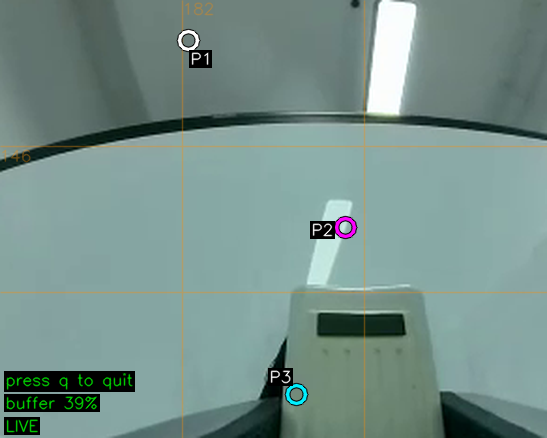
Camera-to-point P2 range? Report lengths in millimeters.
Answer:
182
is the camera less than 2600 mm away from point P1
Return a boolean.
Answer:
True
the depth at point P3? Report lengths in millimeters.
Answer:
74
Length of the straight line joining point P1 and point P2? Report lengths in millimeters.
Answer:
1753
